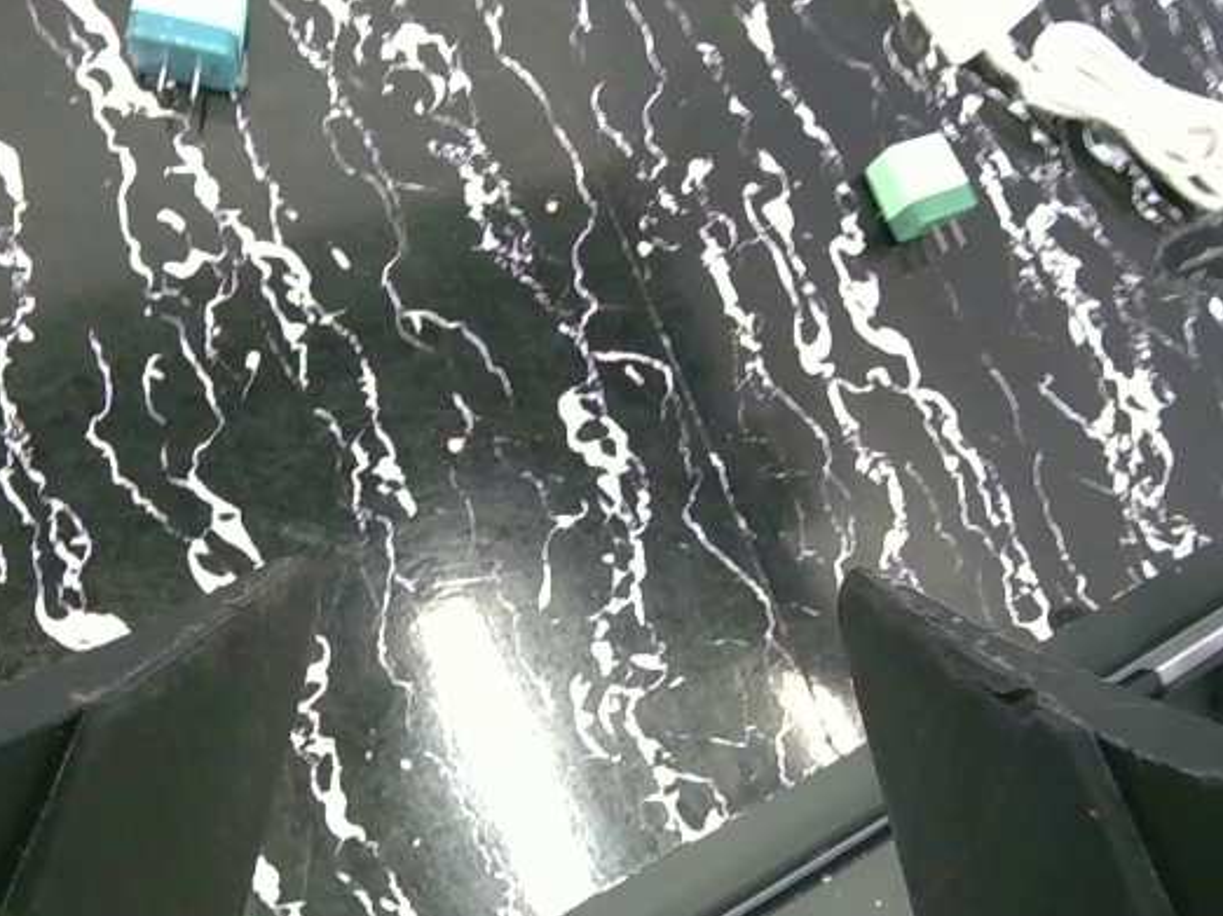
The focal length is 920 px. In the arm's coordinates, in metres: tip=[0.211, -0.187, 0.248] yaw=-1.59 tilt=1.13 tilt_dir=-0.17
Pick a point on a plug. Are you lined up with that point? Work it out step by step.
Plug: at (186, 24)
Going straight down, the gripper lands at: (405, 656)
Offset right in the picture ≈ -0.107 m
Offset up in the picture ≈ 0.246 m
Picture right, in the arm's axes = (cos(yaw), sin(yaw)) = (cos(-1.59), sin(-1.59)) = (-0.019, -1.000)
Picture up, in the arm's axes = (-sin(yaw), cos(yaw)) = (1.000, -0.019)
Move = offset right × picture right + offset up × picture up = -0.107 × (-0.019, -1.000) + 0.246 × (1.000, -0.019) = (0.248, 0.102) m
New position = tip + move = (0.211, -0.187) + (0.248, 0.102) = (0.459, -0.085) m
Length of the move = √(0.248² + 0.102²) = 0.268 m
Lined up (within 0.02 m)? 0.268 ≥ 0.02, so no
